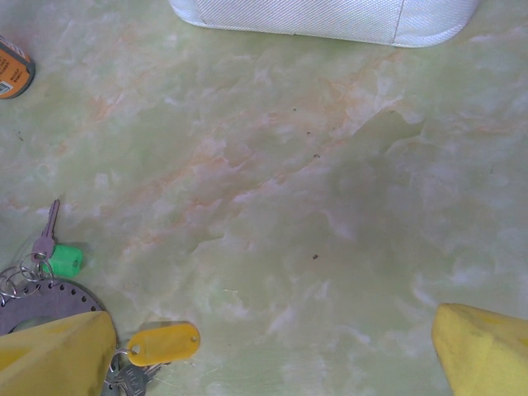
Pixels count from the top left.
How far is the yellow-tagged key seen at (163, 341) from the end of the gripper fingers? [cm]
roughly 15.7 cm
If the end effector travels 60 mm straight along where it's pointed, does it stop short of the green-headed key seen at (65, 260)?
yes
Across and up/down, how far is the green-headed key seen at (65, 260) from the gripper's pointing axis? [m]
left: 0.157 m / down: 0.074 m
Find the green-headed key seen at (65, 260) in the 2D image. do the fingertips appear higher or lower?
lower
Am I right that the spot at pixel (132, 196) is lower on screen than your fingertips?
no
